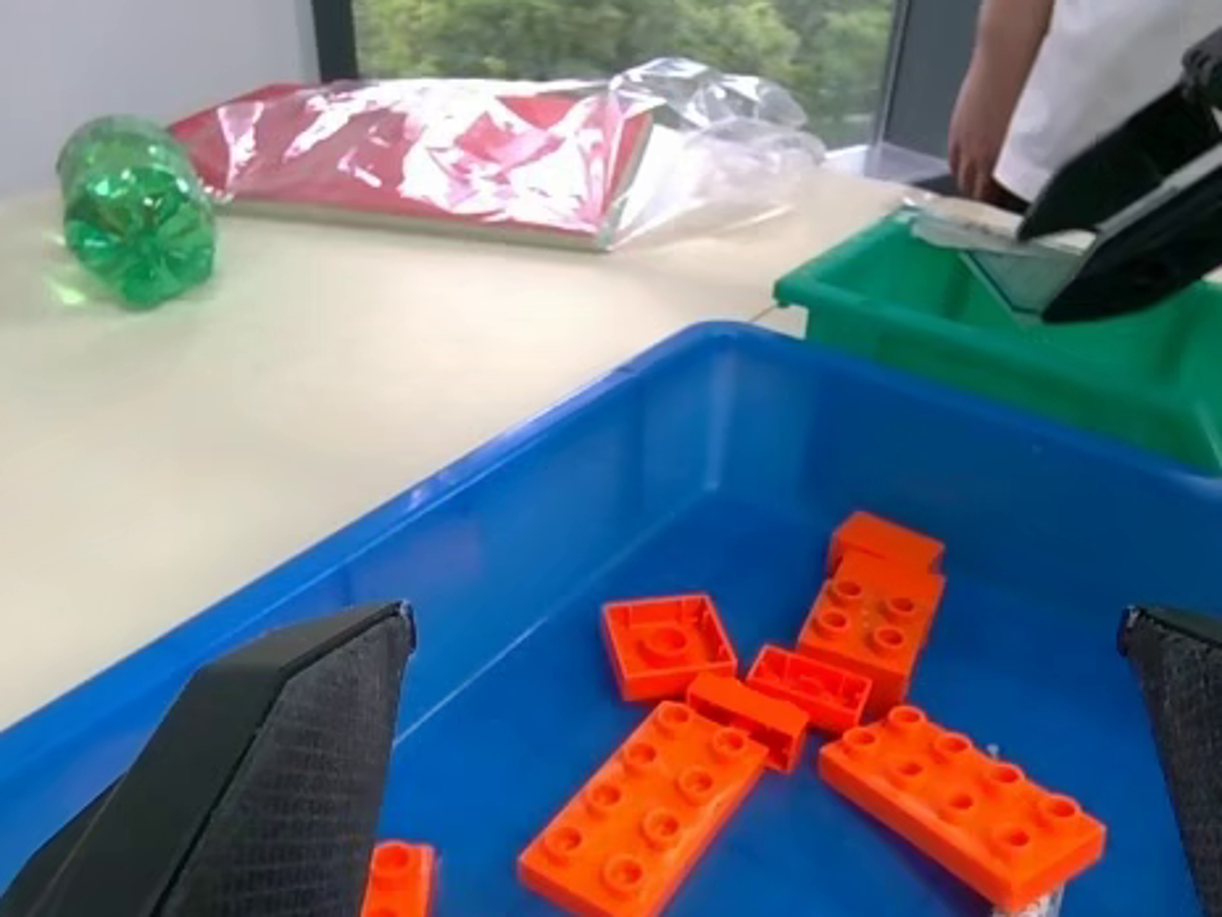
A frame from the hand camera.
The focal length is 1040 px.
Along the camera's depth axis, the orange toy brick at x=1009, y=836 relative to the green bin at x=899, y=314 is closer.
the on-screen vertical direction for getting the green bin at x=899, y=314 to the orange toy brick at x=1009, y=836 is down
